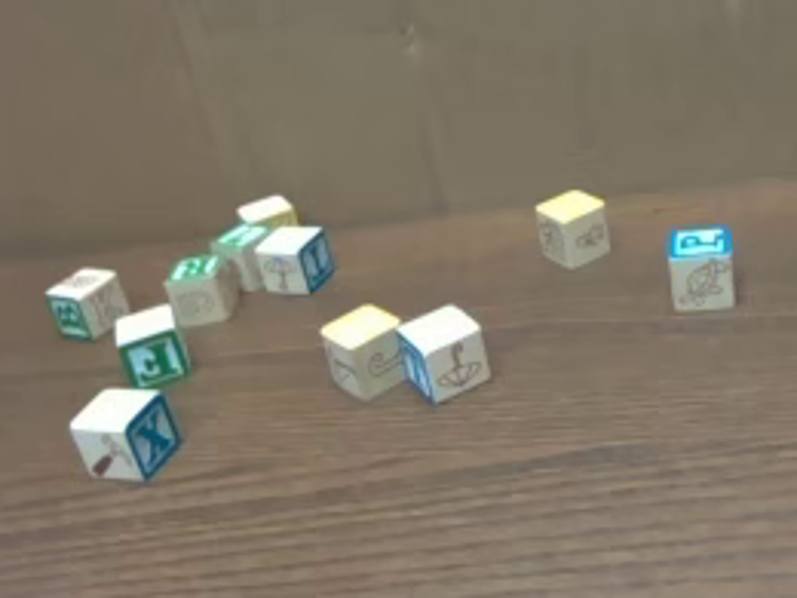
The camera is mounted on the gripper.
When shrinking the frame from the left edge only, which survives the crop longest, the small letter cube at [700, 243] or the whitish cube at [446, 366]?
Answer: The small letter cube
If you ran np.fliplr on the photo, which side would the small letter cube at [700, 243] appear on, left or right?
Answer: Left
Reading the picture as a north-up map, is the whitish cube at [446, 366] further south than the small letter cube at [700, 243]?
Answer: Yes
